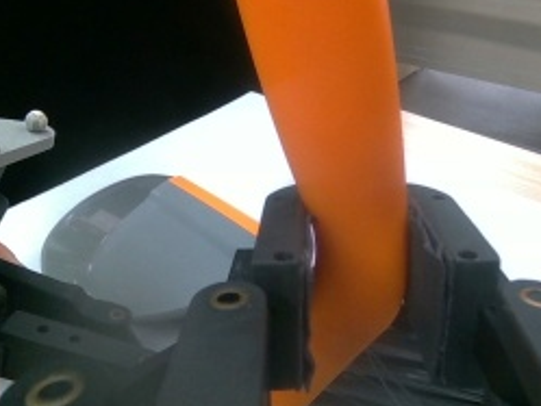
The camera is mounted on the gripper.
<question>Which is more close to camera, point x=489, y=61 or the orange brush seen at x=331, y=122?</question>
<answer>The orange brush seen at x=331, y=122.</answer>
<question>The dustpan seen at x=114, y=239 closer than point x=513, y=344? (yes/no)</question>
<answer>No.</answer>
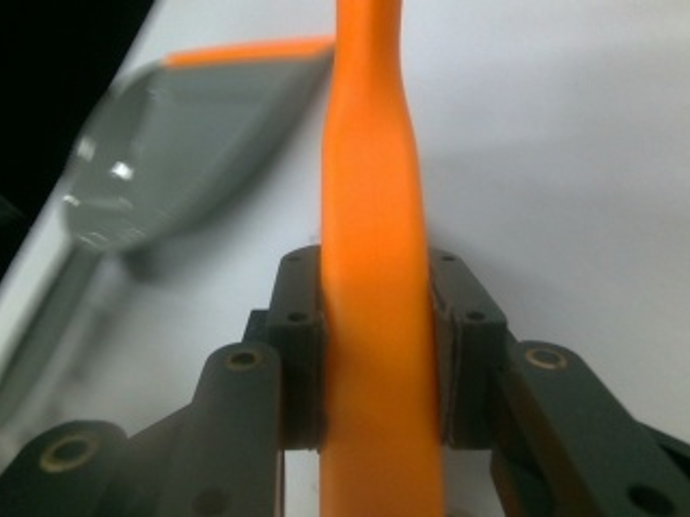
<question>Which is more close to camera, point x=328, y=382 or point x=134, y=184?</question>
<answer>Point x=328, y=382.</answer>
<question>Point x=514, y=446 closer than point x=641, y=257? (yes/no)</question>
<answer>Yes.</answer>
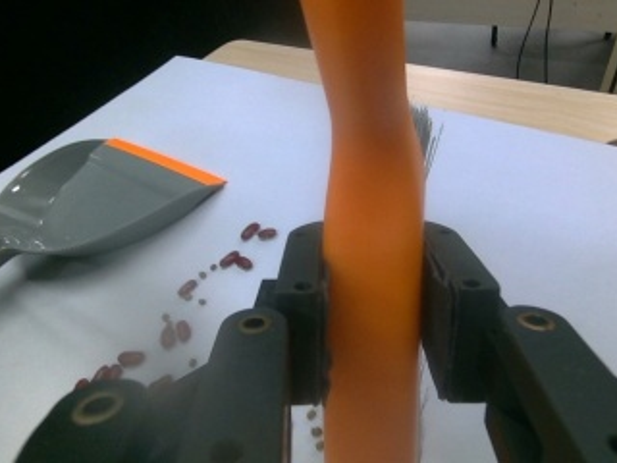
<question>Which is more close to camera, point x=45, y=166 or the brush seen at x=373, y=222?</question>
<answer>The brush seen at x=373, y=222.</answer>
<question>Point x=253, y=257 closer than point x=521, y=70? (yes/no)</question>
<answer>Yes.</answer>
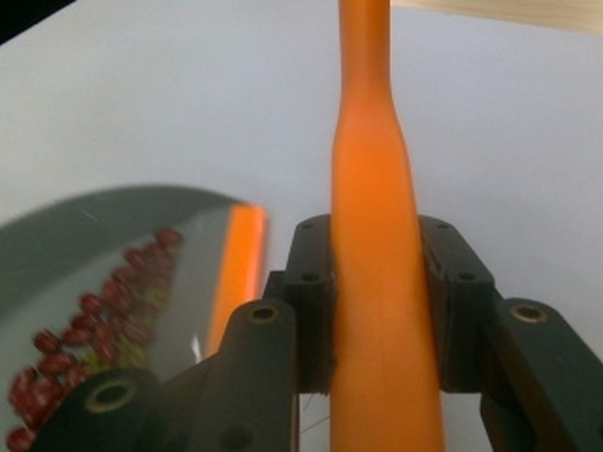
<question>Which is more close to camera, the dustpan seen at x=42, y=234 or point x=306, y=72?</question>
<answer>The dustpan seen at x=42, y=234.</answer>
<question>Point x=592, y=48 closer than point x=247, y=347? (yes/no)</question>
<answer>No.</answer>
